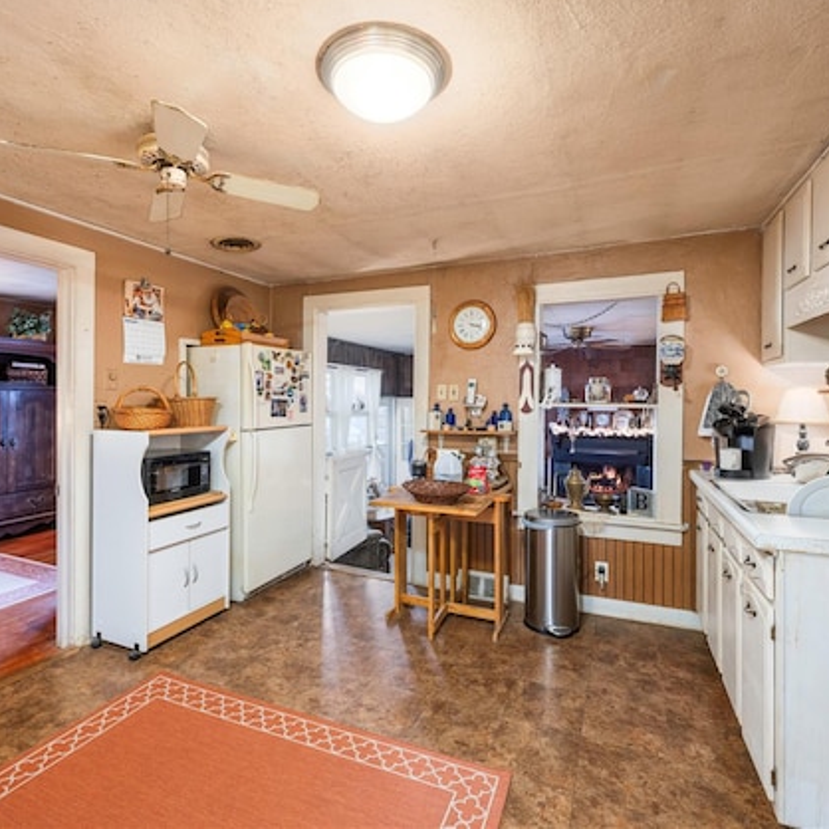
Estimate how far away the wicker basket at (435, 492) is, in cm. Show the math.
Endpoints: (402, 486), (467, 492)
Physical span ≈ 38.3 cm
Apparent span = √((467 − 402)² + (492 − 486)²) = 65 px
Focal length ≈ 500 px
Depth = focal length × physical span / apparent span = 500 × 38.3 / 65 = 294.6 cm
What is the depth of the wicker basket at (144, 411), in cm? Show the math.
Endpoints: (110, 408), (170, 408)
Physical span ≈ 35.3 cm
Apparent span = 170 − 110 = 60 px
Depth = focal length × physical span / apparent span = 500 × 35.3 / 60 = 294.2 cm
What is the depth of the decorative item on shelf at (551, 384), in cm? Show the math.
Endpoints: (552, 363), (550, 405)
Physical span ≈ 30.2 cm
Apparent span = √((552 − 550)² + (405 − 363)²) = 42 px
Depth = focal length × physical span / apparent span = 500 × 30.2 / 42 = 359.5 cm
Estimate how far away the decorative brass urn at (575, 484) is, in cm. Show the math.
Endpoints: (573, 465), (579, 509)
Physical span ≈ 29.4 cm
Apparent span = √((579 − 573)² + (509 − 465)²) = 44 px
Depth = focal length × physical span / apparent span = 500 × 29.4 / 44 = 334.1 cm
